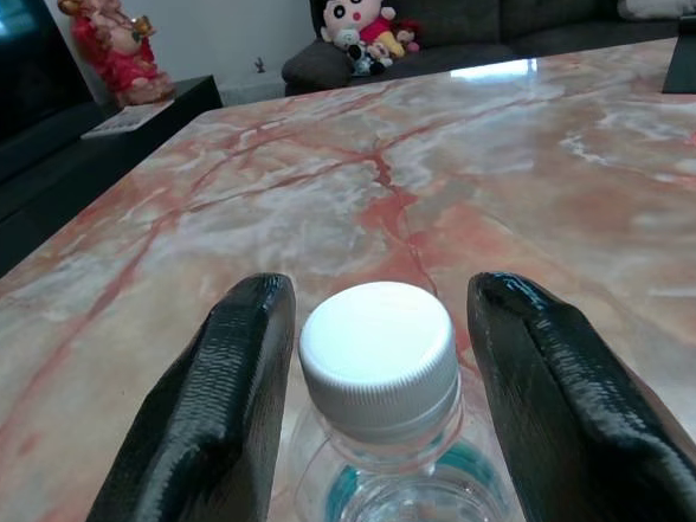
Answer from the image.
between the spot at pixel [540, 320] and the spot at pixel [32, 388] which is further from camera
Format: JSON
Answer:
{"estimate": "spot at pixel [32, 388]"}
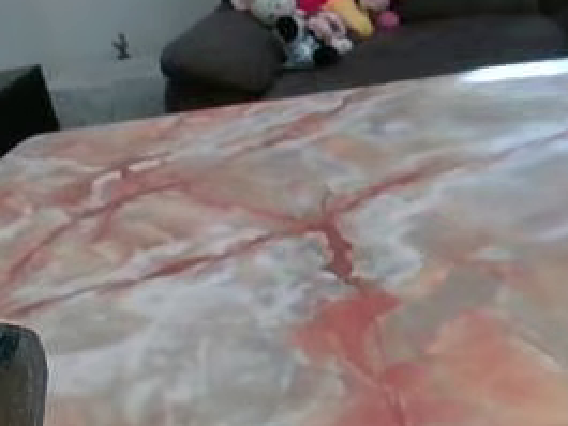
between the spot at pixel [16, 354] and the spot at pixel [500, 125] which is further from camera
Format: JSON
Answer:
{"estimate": "spot at pixel [500, 125]"}
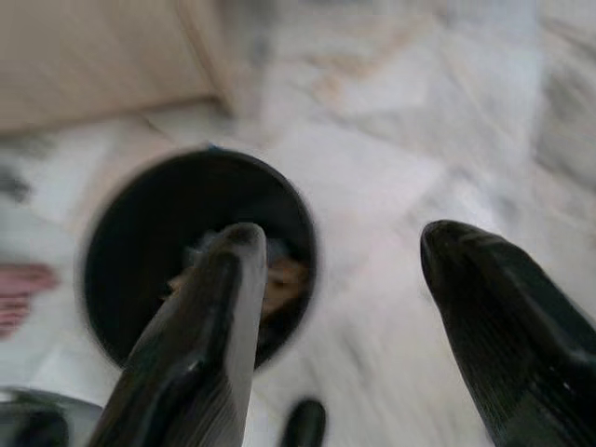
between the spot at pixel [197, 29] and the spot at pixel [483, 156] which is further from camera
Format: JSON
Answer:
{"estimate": "spot at pixel [483, 156]"}
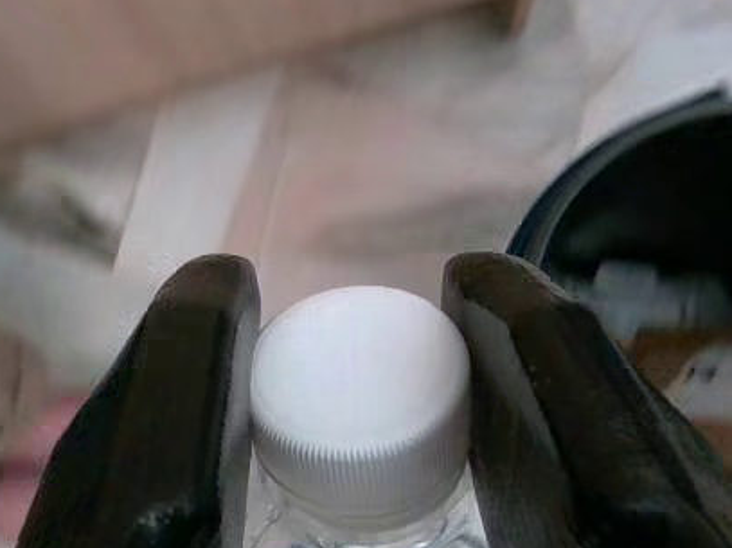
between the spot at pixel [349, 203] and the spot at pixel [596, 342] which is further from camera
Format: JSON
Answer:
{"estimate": "spot at pixel [349, 203]"}
